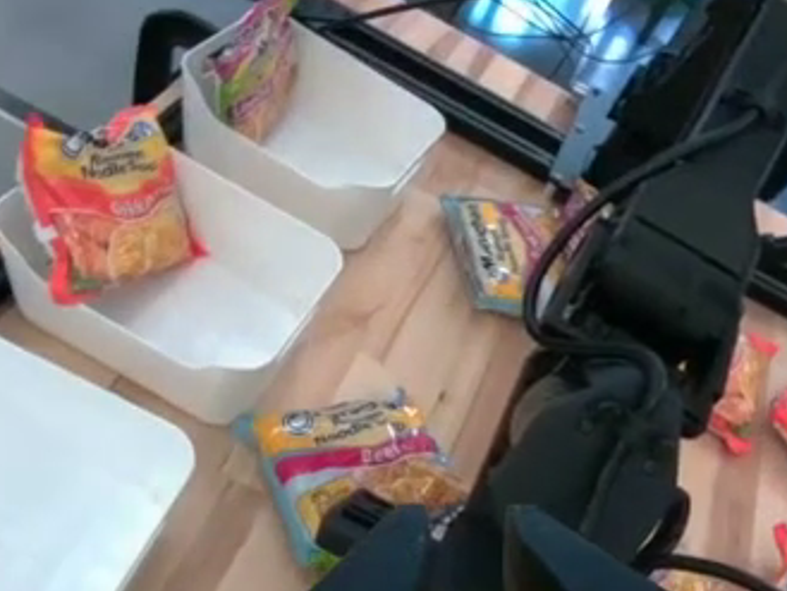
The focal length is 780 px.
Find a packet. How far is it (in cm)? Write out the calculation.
Location: (96, 175)
Opposite edges: (84, 132), (129, 279)
Apparent size = √((129 - 84)² + (279 - 132)²) = 154 px
True size ≈ 9.5 cm
Depth = focal length · true size / apparent size = 780 · 9.5 / 154 = 48.1 cm
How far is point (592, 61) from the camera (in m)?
2.753
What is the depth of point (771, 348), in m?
0.764
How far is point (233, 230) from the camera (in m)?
0.576
